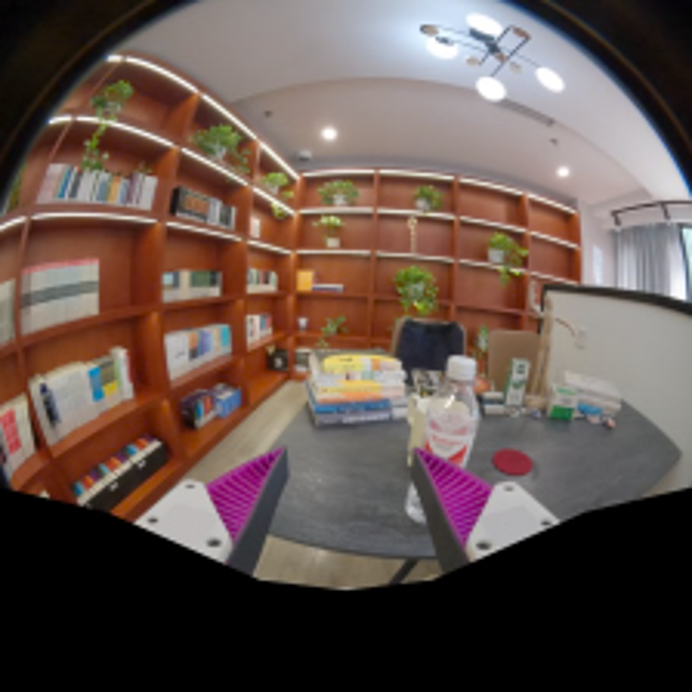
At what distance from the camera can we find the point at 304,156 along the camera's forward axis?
2192 mm

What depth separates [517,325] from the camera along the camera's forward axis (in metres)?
2.423

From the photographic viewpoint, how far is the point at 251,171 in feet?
5.458

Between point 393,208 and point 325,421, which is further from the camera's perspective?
point 393,208

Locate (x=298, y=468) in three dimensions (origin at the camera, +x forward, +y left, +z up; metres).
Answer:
(0.398, 0.079, -0.197)

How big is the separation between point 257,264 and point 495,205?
8.182 feet

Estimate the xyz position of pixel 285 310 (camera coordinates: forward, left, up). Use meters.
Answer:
(2.820, 0.656, 0.370)

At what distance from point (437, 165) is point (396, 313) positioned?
1620 mm

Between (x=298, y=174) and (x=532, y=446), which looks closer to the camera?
(x=532, y=446)

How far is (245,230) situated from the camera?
1770 millimetres

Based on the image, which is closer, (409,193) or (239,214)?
(239,214)

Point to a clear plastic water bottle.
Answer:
(452, 421)

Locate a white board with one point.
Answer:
[619,356]

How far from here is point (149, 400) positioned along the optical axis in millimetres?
1007

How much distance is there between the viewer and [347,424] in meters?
0.549

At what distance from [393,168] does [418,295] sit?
1.321 meters

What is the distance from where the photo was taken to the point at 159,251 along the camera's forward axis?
97.3 cm

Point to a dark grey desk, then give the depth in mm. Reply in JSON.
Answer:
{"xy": [356, 489], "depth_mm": 357}

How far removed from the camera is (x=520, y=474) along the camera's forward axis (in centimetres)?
35.6

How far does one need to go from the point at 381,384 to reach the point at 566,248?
311.6 cm
